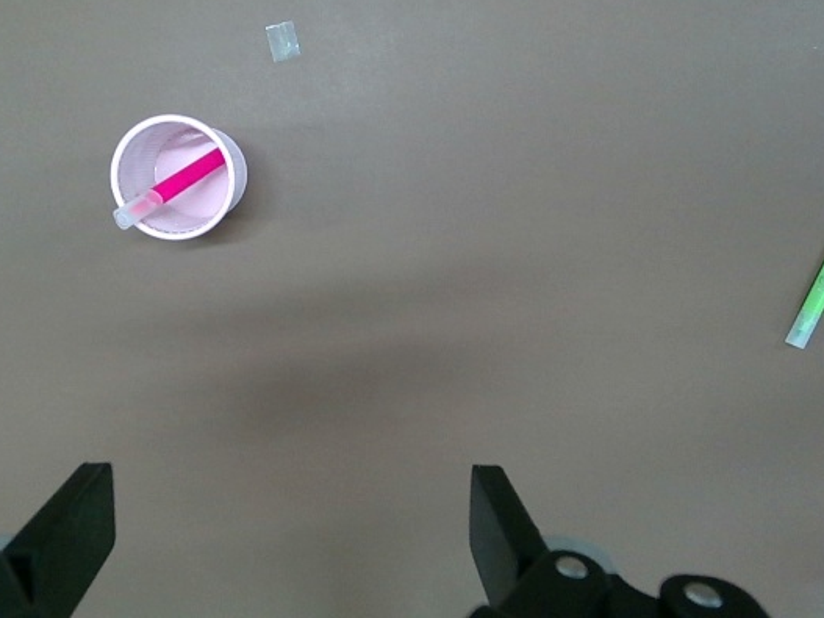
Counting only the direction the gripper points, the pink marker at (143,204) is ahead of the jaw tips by 28.0cm.
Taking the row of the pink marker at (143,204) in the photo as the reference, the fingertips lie below it.
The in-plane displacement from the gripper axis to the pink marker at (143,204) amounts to 12.8cm left and 7.1cm up.
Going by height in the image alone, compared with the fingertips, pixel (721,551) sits lower.
